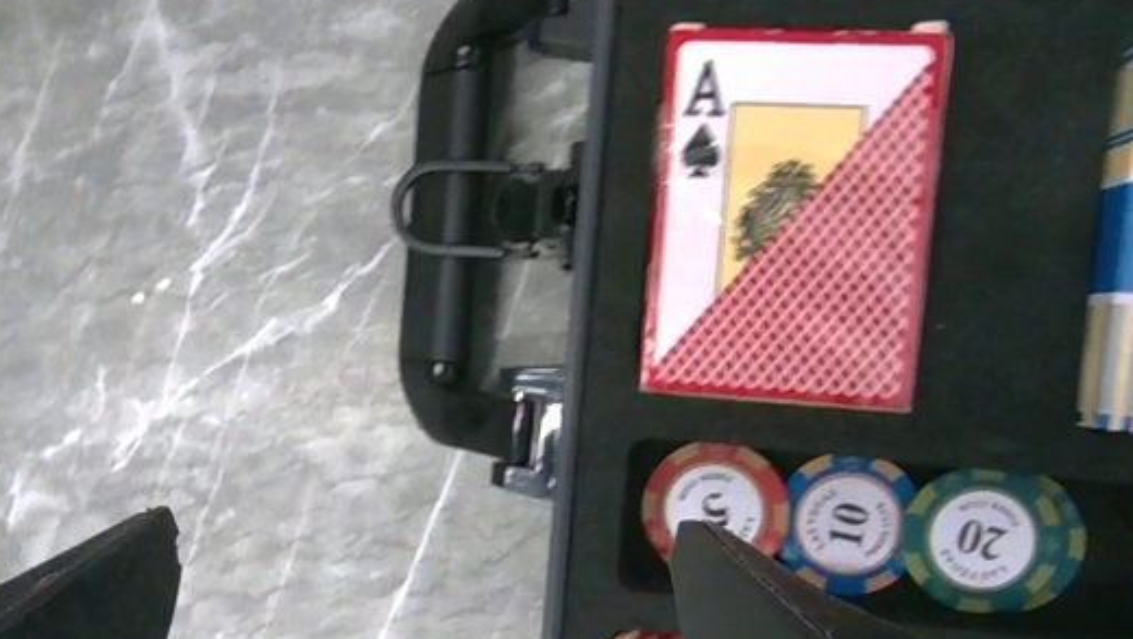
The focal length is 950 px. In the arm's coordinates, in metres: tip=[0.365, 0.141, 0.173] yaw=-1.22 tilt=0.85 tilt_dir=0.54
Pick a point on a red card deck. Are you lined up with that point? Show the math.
Red card deck: at (802, 110)
Where the gripper would land, going straight down: (523, 471)
Gap right in the picture ≈ 0.070 m
Gap up in the picture ≈ 0.090 m
Picture right, in the arm's axes = (cos(yaw), sin(yaw)) = (cos(-1.22), sin(-1.22)) = (0.344, -0.939)
Picture up, in the arm's axes = (-sin(yaw), cos(yaw)) = (0.939, 0.344)
Move = gap right * picture right + gap up * picture up = 0.070 * (0.344, -0.939) + 0.090 * (0.939, 0.344) = (0.109, -0.035) m
Target = tip + move = (0.365, 0.141) + (0.109, -0.035) = (0.474, 0.106) m
Length of the move = sqrt(0.109^2 + (-0.035)^2) = 0.114 m
Lined up (within 0.02 m)? 0.114 >= 0.02, so no
